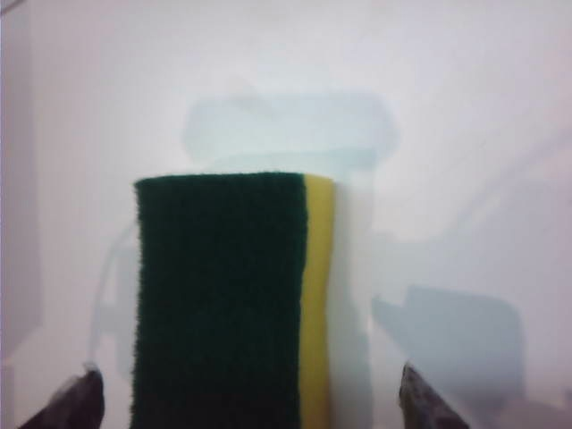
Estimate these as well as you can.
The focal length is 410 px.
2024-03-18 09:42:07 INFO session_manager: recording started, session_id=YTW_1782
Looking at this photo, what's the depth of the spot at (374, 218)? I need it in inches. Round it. 6 inches, roughly.
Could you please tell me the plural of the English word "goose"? Geese
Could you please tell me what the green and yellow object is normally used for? It is normally used for scrubbing and cleaning things such as dishes.
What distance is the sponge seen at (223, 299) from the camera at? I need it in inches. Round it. Its depth is about 6 inches.
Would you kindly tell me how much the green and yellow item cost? I'm sorry, but the photo doesn't show its price, so I can't tell.
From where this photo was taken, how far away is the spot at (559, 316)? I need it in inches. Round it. I'd say 5 inches.
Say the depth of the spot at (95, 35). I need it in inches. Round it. Around 9 inches.
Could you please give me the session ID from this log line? The session ID is YTW_1782.
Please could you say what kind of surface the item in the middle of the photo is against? A pale, whitish surface
